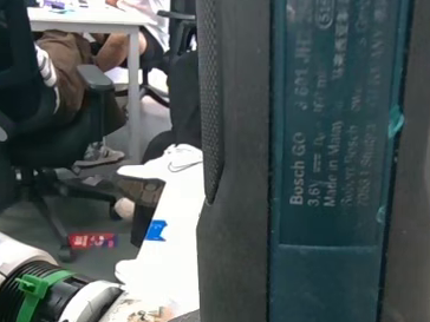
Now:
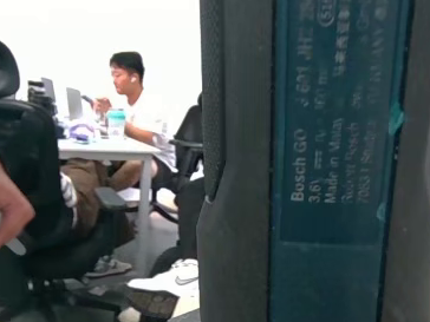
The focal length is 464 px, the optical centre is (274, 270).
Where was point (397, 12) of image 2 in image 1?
on the gripper
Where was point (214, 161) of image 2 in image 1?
on the gripper
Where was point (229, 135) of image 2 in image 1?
on the gripper
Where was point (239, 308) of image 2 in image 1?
on the gripper
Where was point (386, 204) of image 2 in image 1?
on the gripper
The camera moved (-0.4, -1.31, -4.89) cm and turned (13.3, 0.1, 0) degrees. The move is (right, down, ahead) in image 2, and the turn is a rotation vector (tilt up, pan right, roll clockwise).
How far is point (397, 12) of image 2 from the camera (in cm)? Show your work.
Same point in image 1: it moves with the camera, so can't triangulate
Depth ~ 5.5 cm
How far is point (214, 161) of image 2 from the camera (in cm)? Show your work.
Same point in image 1: it moves with the camera, so can't triangulate
Depth ~ 6.4 cm
